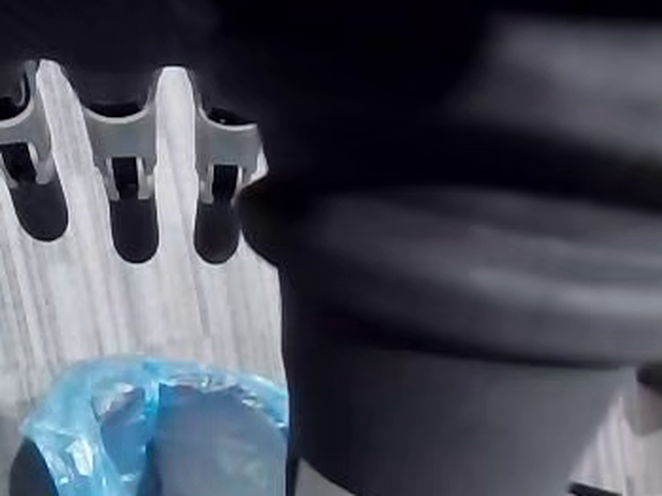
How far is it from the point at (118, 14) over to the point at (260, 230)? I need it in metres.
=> 0.030
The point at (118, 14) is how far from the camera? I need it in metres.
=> 0.070
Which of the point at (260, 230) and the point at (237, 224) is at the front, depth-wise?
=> point at (260, 230)
